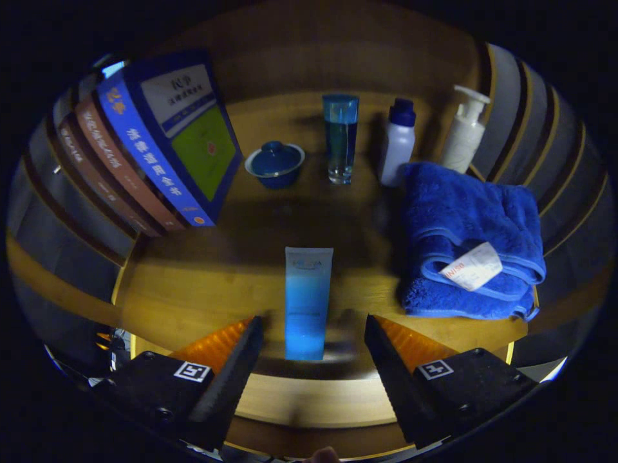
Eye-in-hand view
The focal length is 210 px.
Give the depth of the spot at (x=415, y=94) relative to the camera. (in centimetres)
21.1 centimetres

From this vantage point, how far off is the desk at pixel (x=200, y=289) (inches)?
8.1 inches

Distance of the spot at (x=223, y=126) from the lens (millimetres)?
254 millimetres

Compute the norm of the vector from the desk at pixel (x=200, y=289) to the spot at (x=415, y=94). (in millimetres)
406 millimetres

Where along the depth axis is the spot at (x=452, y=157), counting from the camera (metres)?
0.212 metres

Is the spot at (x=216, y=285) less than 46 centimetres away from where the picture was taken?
yes

